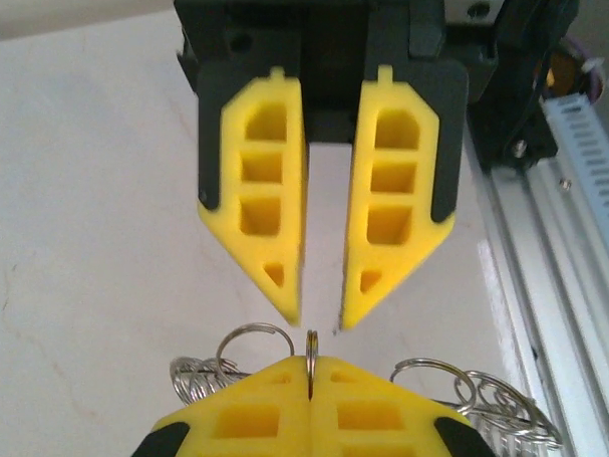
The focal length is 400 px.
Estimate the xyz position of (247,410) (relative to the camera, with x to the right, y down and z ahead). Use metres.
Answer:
(-0.010, 0.033, 0.071)

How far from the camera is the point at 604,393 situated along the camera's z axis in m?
0.275

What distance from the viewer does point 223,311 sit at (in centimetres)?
35.2

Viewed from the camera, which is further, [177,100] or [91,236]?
[177,100]

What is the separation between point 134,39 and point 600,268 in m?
0.624

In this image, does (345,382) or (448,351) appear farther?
(448,351)

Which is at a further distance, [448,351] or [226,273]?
[226,273]

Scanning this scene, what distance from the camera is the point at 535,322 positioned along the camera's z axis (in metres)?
0.306

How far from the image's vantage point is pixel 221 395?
0.238 ft

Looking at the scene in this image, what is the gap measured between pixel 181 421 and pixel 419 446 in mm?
38

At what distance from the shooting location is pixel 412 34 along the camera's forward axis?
99 mm

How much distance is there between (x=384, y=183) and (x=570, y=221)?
0.313m

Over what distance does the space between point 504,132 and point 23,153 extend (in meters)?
0.556

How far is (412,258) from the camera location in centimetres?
9.8

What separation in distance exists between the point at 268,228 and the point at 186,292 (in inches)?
11.13

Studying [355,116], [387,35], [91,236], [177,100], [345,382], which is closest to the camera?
[345,382]

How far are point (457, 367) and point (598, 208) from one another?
0.190 meters

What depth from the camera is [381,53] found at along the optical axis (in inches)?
3.92

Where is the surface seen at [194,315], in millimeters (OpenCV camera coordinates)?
(-99, 79, 355)

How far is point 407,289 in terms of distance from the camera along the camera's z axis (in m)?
0.334

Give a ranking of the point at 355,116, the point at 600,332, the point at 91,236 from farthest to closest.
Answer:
the point at 91,236
the point at 600,332
the point at 355,116

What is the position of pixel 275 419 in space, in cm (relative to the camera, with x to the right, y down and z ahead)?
(-0.5, 3.4, 7.0)

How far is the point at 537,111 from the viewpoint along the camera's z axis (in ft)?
1.237
